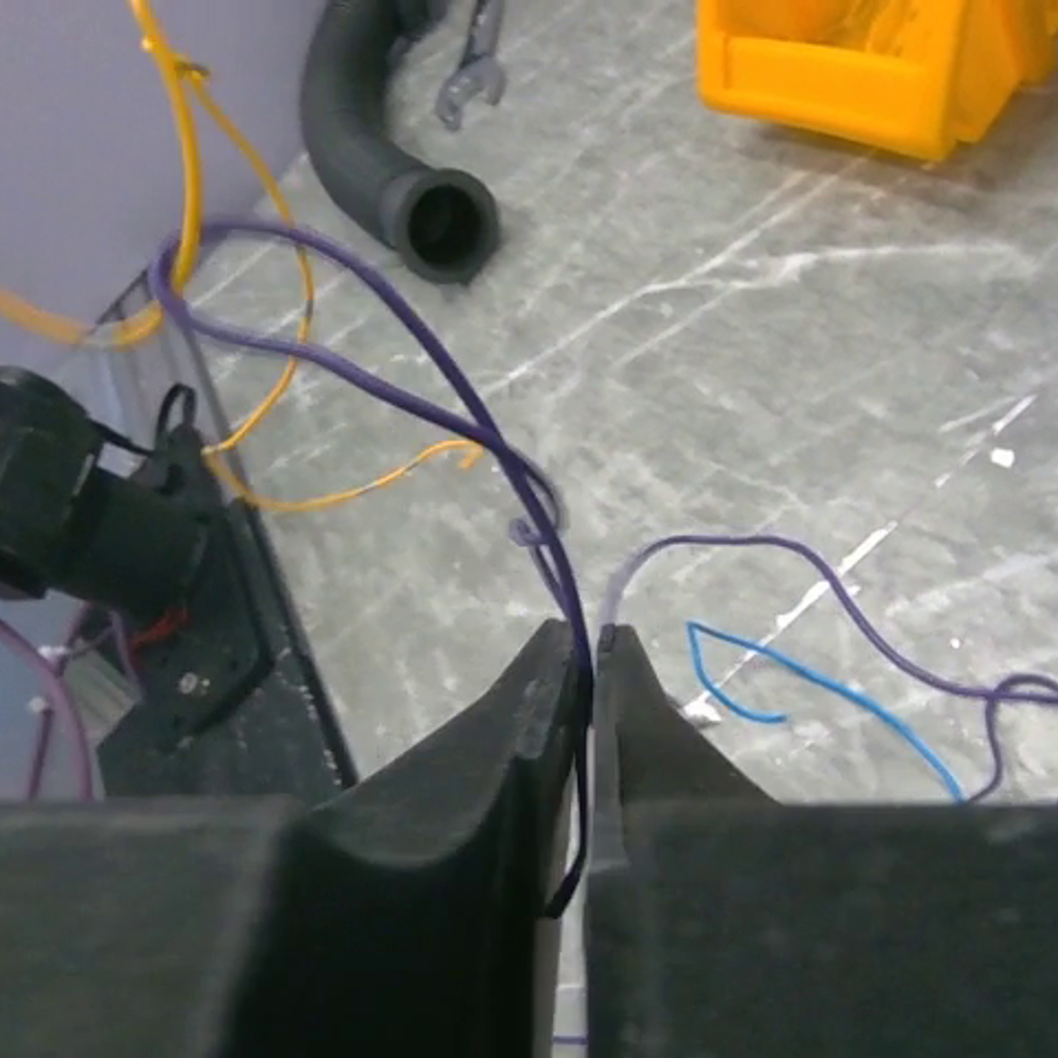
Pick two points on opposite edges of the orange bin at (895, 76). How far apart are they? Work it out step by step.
Physical size ≈ 12.7 cm
Edges: (699, 80), (1037, 80)
Apparent size = 1037 - 699 = 338 px
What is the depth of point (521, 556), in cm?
38.3
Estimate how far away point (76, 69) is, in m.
0.587
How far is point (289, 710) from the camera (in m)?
0.416
